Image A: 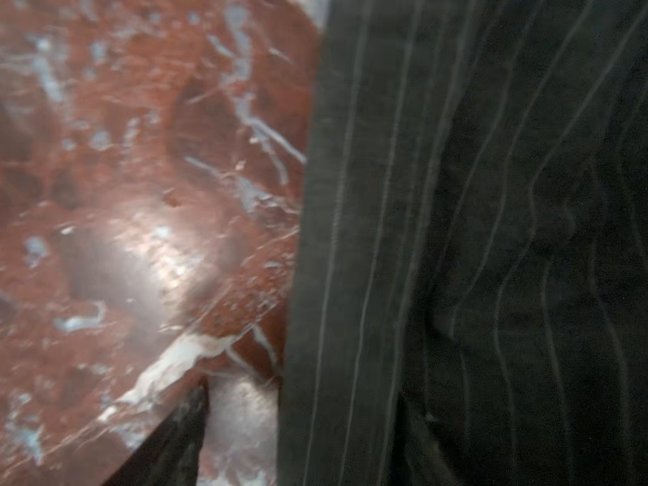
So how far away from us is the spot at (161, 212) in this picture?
about 8.1cm

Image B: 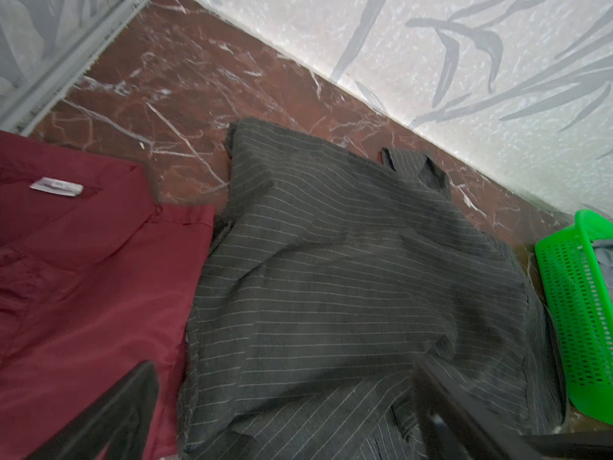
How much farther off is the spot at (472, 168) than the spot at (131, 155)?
about 33.4cm

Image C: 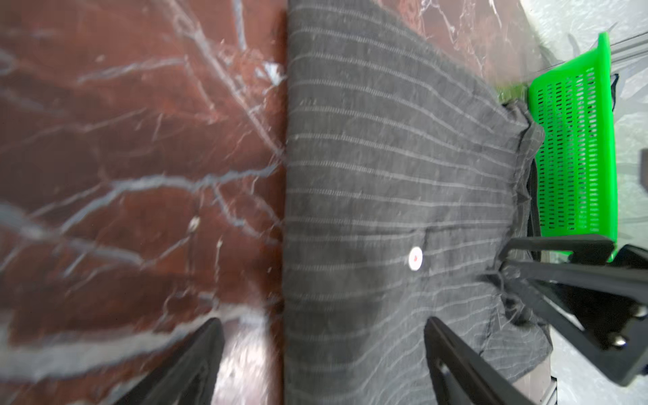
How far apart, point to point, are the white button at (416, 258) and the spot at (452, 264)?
about 3.7cm

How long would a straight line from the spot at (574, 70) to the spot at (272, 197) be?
about 56.2cm

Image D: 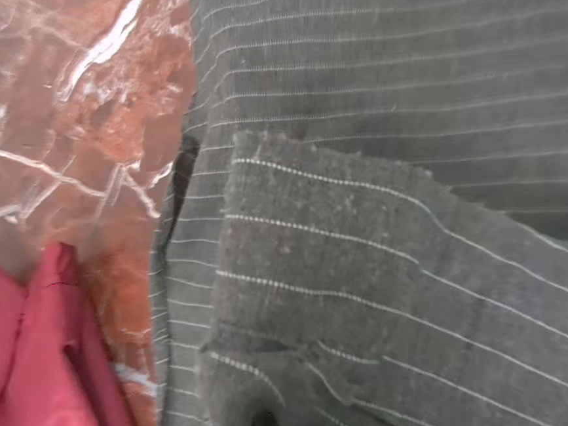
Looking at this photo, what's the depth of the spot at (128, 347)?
about 28.9cm

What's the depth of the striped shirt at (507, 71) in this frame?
about 16.2cm

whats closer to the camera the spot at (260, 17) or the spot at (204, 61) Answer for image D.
the spot at (260, 17)

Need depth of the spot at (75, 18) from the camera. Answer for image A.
about 6.8cm

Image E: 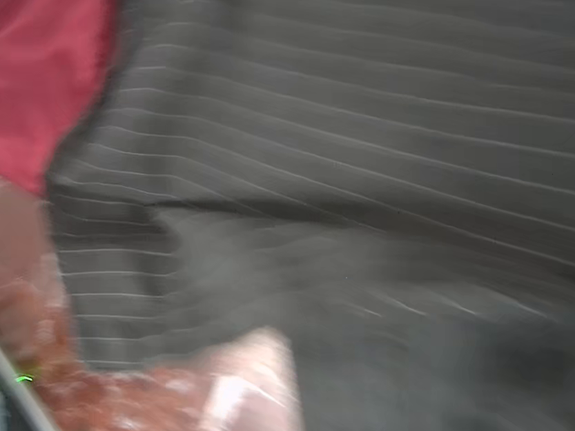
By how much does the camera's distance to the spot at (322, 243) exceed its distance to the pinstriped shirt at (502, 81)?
about 3.4cm

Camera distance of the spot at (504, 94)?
about 20.8cm

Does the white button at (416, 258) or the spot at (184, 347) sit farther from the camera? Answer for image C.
the white button at (416, 258)

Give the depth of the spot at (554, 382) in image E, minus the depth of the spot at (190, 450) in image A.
12.2cm

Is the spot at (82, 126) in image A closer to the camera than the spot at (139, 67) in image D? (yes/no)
yes

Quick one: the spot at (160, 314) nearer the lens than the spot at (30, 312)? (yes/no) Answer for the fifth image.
yes

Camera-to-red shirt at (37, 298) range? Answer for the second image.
about 19.3cm

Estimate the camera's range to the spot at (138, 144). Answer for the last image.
about 28.1cm

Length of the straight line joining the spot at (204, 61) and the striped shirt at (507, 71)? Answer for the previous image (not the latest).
about 14.9cm

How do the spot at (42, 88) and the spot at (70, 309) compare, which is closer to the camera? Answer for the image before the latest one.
the spot at (70, 309)

